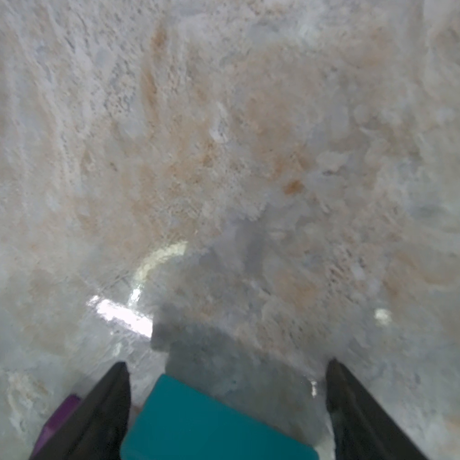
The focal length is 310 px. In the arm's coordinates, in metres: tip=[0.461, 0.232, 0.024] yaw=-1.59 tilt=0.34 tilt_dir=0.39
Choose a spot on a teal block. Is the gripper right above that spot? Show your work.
Teal block: pixel (189, 437)
Going straight down, the gripper lands at: (238, 360)
Gap right in the picture ≈ -0.013 m
Gap up in the picture ≈ -0.013 m
Picture right, in the arm's axes = (cos(yaw), sin(yaw)) = (cos(-1.59), sin(-1.59)) = (-0.019, -1.000)
Picture up, in the arm's axes = (-sin(yaw), cos(yaw)) = (1.000, -0.019)
Move = gap right · picture right + gap up · picture up = -0.013 · (-0.019, -1.000) + (-0.013) · (1.000, -0.019) = (-0.013, 0.013) m
Target = tip + move = (0.461, 0.232) + (-0.013, 0.013) = (0.448, 0.245) m
Distance to move = √((-0.013)² + 0.013²) = 0.018 m
Lined up (within 0.02 m)? 0.018 < 0.02, so yes
